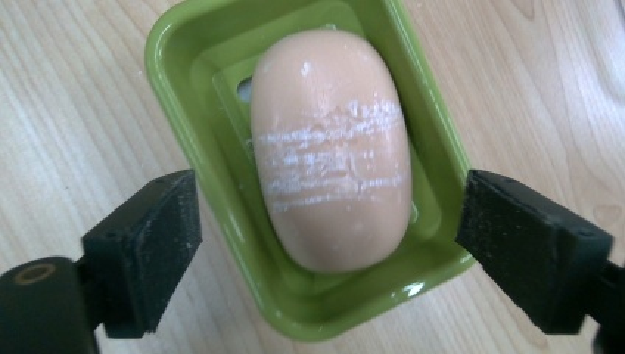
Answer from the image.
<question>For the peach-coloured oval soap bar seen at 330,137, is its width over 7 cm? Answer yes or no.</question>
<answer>No.</answer>
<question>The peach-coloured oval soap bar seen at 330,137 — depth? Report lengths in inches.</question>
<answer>4 in.</answer>
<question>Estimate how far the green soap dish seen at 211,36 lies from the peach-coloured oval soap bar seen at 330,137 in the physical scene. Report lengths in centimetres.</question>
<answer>6 cm.</answer>
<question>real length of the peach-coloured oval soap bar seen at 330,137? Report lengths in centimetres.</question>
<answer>9 cm.</answer>
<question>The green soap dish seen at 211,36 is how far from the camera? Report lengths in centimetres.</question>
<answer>12 cm.</answer>
